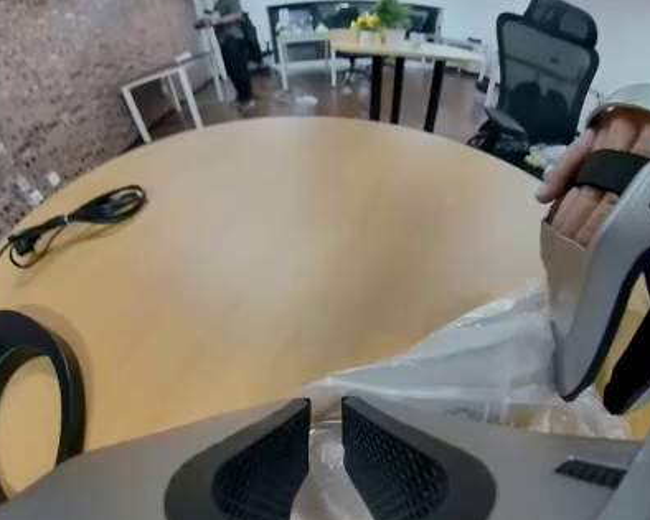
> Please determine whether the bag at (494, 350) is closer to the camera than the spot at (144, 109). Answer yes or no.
Yes
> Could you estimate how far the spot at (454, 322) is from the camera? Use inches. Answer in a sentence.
From where the picture was taken, the spot at (454, 322) is about 5.3 inches away.
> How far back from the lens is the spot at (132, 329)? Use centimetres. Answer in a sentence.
From the lens, the spot at (132, 329) is about 14.1 centimetres away.
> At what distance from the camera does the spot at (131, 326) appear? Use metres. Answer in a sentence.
Relative to the camera, the spot at (131, 326) sits at a depth of 0.143 metres.
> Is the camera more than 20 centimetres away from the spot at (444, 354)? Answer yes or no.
No
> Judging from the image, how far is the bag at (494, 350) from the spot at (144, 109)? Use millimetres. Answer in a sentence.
Between the bag at (494, 350) and the spot at (144, 109), the distance is 3868 millimetres.
